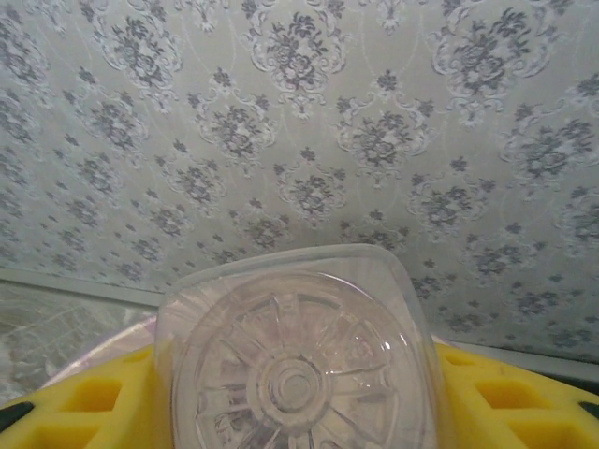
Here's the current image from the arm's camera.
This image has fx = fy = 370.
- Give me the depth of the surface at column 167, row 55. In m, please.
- 0.257 metres
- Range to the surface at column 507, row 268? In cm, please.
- 34.9 centimetres
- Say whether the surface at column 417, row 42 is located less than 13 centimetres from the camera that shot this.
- nope
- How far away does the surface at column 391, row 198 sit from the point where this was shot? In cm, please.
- 31.4 centimetres
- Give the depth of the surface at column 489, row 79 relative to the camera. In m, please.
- 0.222 metres
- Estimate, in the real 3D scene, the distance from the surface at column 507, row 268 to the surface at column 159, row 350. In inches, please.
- 14.0 inches
